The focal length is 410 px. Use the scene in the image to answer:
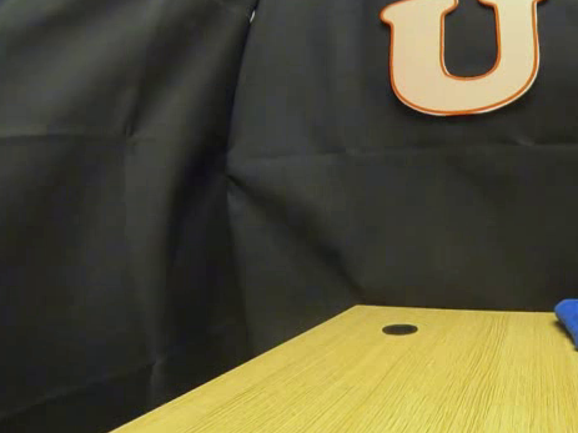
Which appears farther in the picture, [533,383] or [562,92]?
[562,92]

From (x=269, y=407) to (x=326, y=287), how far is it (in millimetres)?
439

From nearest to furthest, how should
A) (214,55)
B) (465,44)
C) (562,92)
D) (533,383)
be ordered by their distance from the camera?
(533,383) → (562,92) → (465,44) → (214,55)

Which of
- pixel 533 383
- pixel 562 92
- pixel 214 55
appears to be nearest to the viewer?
pixel 533 383

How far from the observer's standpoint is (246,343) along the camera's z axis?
801 millimetres

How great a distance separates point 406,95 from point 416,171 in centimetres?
17.0

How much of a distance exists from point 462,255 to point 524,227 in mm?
125

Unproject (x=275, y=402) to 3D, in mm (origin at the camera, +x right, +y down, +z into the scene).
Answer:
(-29, 208, 373)

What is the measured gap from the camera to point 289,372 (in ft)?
1.499

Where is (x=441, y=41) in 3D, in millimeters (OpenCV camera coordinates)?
(241, -385, 656)

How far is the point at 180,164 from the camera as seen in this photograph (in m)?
0.700

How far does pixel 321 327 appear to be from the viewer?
64.9 centimetres

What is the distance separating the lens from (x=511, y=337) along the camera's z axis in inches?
19.13

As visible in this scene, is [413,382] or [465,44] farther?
[465,44]

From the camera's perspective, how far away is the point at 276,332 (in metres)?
0.813

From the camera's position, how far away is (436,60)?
664mm

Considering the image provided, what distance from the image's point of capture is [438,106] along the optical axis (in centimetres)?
66.3

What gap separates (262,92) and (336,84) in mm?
150

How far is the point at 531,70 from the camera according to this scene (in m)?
0.560

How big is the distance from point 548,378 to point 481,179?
0.400 m

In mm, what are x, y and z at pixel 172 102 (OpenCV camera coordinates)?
(-229, -230, 684)

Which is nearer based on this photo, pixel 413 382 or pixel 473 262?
pixel 413 382

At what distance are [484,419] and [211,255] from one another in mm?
586
